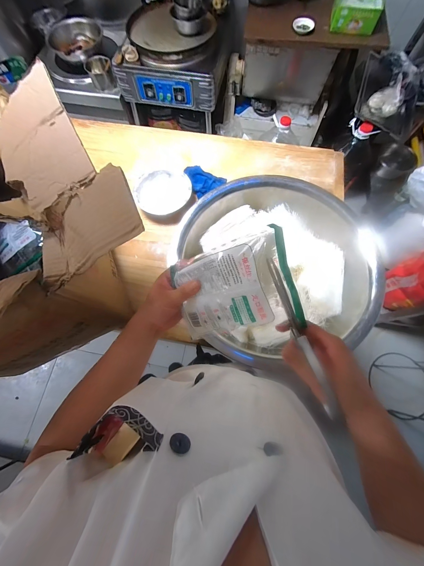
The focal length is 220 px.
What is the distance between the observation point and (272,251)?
0.938 ft

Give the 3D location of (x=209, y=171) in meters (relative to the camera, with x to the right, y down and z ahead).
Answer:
(-0.011, -0.408, 0.812)

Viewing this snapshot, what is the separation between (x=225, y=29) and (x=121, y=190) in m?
1.730

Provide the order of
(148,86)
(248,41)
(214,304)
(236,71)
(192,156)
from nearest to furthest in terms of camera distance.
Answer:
1. (214,304)
2. (192,156)
3. (248,41)
4. (148,86)
5. (236,71)

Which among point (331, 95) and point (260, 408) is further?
point (331, 95)

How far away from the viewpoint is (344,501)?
21.4cm

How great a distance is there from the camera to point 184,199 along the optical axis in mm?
743

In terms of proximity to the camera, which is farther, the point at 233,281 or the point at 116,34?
the point at 116,34

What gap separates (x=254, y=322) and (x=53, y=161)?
0.382m

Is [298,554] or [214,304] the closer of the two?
[298,554]

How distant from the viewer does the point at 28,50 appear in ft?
5.200

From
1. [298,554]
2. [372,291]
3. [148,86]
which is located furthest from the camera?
[148,86]

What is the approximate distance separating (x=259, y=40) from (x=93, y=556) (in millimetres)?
1794

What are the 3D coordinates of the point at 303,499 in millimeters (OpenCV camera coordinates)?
(81, 192, 197)

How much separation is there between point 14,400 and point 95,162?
4.817 ft

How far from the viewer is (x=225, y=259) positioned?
300 millimetres

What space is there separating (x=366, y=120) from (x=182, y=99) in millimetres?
1102

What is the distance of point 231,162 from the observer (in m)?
0.845

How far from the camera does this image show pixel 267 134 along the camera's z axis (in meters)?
1.503

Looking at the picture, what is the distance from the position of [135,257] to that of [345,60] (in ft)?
5.555

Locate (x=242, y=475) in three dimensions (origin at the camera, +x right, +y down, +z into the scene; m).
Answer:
(0.028, 0.175, 0.201)

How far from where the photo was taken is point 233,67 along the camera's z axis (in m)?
1.484

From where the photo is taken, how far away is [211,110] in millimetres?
1405
